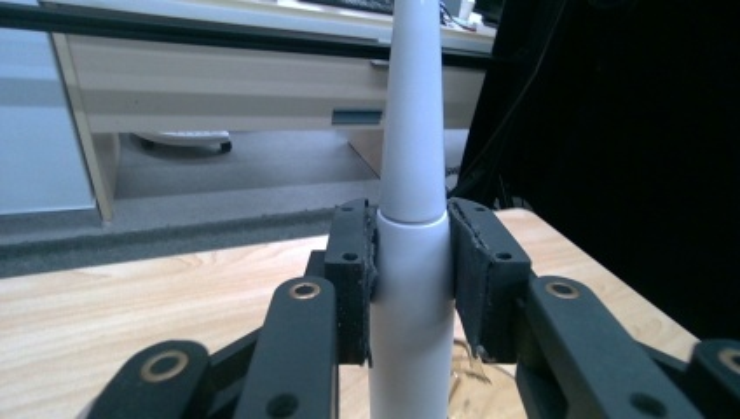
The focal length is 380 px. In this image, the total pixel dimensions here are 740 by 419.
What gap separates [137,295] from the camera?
34.5 centimetres

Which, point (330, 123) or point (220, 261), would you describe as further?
point (330, 123)

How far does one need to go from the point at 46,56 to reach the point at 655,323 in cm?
135.0

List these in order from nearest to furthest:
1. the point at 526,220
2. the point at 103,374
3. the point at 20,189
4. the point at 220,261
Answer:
the point at 103,374, the point at 220,261, the point at 526,220, the point at 20,189

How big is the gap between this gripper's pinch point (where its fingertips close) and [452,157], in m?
1.772

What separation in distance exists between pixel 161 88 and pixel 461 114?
1.129 m

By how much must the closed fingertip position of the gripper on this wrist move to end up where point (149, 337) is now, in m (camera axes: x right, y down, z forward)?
(-0.194, 0.105, 0.202)

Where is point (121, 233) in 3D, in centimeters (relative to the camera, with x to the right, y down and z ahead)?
(-79.8, 7.5, 120.5)

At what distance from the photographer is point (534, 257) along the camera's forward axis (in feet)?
1.673

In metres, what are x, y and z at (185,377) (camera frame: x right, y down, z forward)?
(-0.027, 0.024, 0.054)

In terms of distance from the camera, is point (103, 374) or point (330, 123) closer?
point (103, 374)

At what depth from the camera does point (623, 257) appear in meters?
1.058

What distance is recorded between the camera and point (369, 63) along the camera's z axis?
4.396 ft

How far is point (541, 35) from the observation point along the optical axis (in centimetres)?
112.9

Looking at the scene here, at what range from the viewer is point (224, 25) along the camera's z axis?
87.0cm

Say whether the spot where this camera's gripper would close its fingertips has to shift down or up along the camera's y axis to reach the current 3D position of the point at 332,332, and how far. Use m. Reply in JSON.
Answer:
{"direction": "down", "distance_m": 0.018}

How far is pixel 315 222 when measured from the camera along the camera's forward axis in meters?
1.430

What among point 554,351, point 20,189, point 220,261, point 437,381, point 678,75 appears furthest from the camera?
point 20,189

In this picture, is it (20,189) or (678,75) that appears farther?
(20,189)

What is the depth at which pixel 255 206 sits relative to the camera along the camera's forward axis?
56.64 inches

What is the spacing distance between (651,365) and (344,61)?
1.361 meters

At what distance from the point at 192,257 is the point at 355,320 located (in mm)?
367

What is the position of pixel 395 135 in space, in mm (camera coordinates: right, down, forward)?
(6, -18, 90)

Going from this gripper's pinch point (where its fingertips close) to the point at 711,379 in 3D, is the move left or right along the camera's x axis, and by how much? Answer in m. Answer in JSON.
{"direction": "right", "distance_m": 0.040}

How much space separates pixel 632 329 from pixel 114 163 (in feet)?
5.299

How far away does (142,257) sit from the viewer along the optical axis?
113.0 centimetres

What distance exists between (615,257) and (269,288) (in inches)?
42.09
